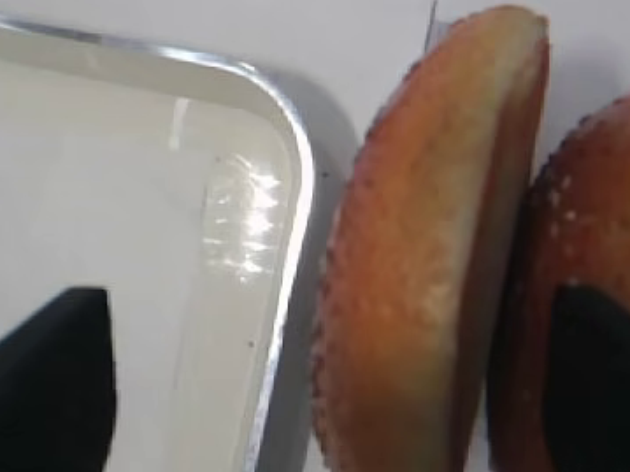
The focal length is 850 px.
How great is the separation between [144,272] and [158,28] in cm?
6.8

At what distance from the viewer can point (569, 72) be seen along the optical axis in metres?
0.214

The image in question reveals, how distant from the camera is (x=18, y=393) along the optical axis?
91 millimetres

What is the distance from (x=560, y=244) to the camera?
138 millimetres

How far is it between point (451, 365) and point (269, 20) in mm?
140

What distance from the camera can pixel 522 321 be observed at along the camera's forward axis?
144mm

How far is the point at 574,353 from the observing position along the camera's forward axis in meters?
0.110

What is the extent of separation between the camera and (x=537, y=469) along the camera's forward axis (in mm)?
138

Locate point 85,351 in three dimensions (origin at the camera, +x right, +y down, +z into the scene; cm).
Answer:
(-2.9, 1.4, 11.0)

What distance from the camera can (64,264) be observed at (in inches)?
9.53

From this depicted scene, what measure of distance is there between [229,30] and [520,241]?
0.115 metres

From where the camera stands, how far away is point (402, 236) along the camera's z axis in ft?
0.382

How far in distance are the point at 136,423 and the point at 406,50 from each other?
12.5 cm

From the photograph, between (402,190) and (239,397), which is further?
(239,397)

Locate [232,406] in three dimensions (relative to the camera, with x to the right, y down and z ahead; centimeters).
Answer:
(-2.2, 4.5, 23.5)

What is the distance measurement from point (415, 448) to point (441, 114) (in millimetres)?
47

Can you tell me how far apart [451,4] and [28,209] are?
13.0 centimetres

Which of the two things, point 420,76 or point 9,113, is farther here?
point 9,113

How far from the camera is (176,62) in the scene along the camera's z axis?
0.696 ft

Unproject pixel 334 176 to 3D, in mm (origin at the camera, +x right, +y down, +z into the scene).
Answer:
(5, -16, 226)

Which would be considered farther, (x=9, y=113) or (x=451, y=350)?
(x=9, y=113)
